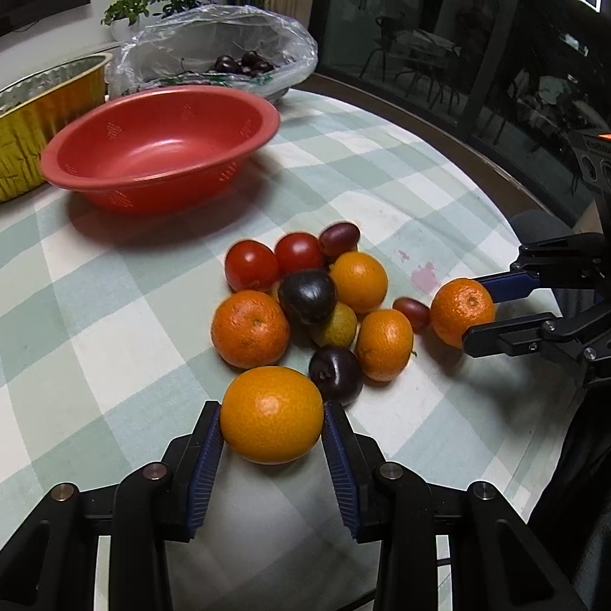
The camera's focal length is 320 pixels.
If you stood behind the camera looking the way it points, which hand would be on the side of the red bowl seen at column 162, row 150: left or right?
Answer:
Left
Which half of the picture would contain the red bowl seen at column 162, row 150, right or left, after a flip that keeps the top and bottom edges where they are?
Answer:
Right
